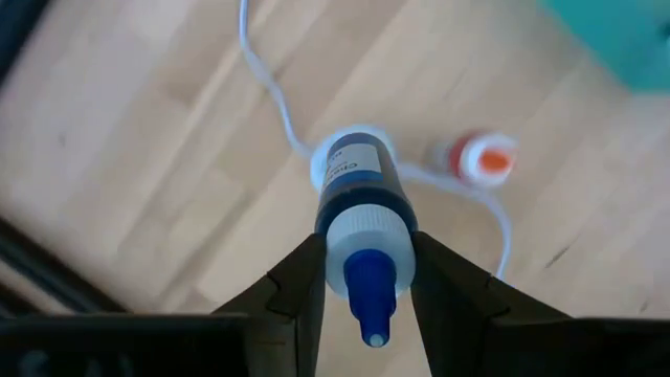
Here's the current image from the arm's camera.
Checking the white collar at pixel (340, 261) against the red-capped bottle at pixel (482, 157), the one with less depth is the white collar.
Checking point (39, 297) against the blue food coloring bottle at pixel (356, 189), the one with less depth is the blue food coloring bottle at pixel (356, 189).
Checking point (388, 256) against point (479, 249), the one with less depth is point (388, 256).
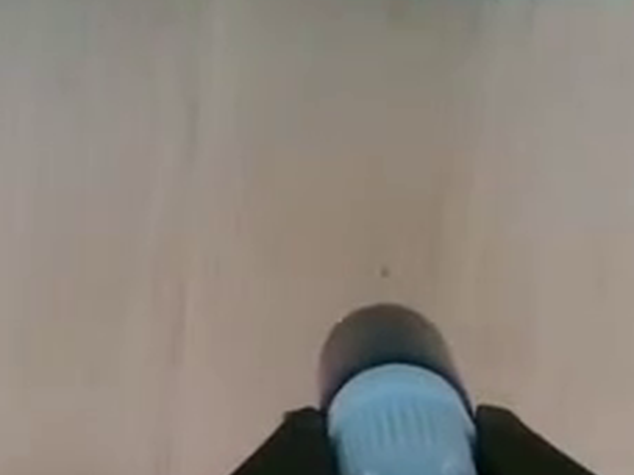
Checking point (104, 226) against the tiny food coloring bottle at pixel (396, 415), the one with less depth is the tiny food coloring bottle at pixel (396, 415).
